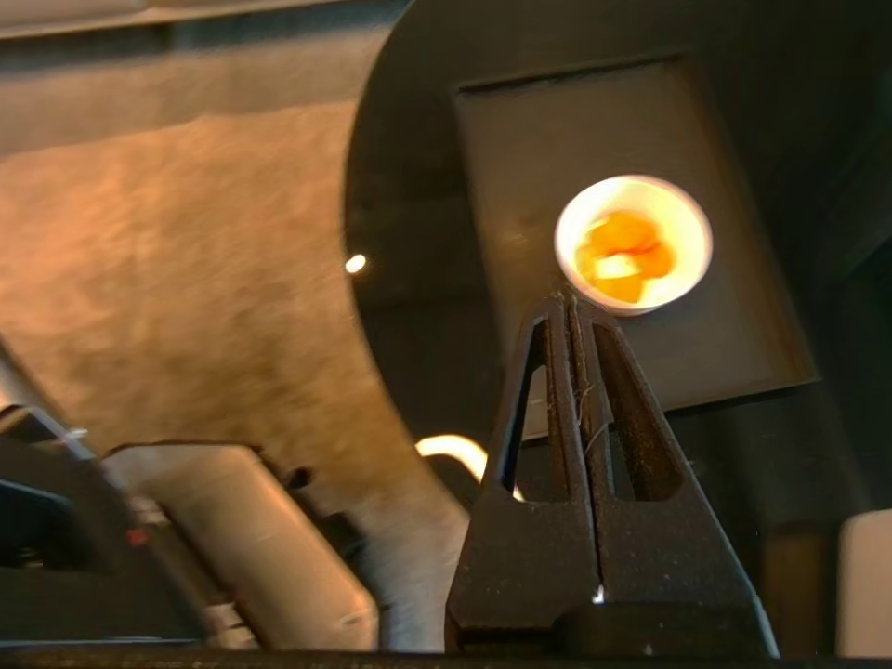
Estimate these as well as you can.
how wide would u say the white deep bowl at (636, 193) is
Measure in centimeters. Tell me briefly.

Somewhere near 12.6 centimeters.

